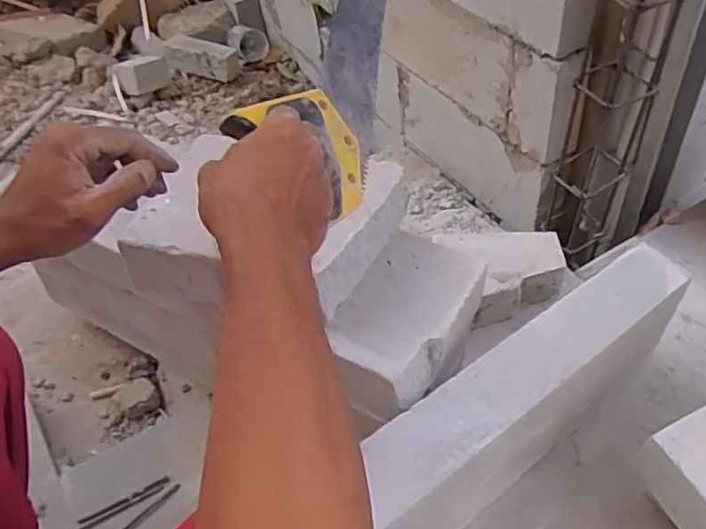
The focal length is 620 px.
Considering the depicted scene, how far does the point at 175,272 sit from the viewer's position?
0.616 m

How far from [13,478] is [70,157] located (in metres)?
0.211

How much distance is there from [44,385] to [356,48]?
0.623m

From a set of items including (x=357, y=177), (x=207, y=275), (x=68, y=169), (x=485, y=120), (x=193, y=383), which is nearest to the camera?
(x=68, y=169)

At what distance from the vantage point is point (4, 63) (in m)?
1.364

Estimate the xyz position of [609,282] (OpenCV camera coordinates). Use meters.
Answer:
(0.298, 0.021, 0.696)

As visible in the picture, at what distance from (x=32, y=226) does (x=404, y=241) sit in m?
0.388

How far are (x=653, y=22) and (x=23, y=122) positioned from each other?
3.914 ft

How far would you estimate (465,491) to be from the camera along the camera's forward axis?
23.90 inches

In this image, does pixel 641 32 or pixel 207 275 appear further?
pixel 641 32

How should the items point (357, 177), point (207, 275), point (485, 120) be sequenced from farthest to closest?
point (485, 120) → point (207, 275) → point (357, 177)

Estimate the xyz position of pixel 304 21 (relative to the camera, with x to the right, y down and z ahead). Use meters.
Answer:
(-0.114, -0.583, 1.454)

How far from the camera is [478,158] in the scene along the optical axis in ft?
3.848

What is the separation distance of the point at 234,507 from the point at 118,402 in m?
0.637

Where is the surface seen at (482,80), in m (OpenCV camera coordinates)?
(0.224, -0.318, 1.034)

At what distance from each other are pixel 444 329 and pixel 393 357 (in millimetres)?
61

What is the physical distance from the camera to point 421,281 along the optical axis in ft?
2.218

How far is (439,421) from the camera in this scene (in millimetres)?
589

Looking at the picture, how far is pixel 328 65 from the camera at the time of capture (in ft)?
1.889

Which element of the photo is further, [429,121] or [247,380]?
[429,121]

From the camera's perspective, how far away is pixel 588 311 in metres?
0.671

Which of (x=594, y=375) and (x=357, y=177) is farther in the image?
(x=594, y=375)

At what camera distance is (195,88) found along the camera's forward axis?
150.5cm
